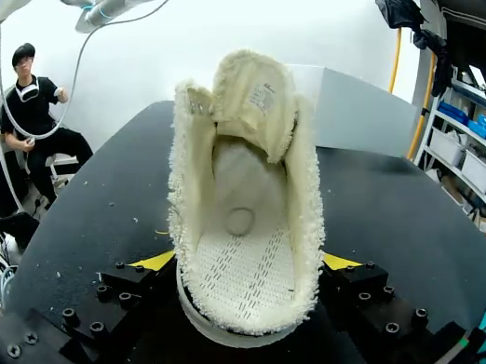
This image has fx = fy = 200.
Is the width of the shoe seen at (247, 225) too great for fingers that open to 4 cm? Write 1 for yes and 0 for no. 1
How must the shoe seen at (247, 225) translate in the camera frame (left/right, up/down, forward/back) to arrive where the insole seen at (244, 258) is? left by 0.2 cm, down by 1.3 cm, back by 2.5 cm
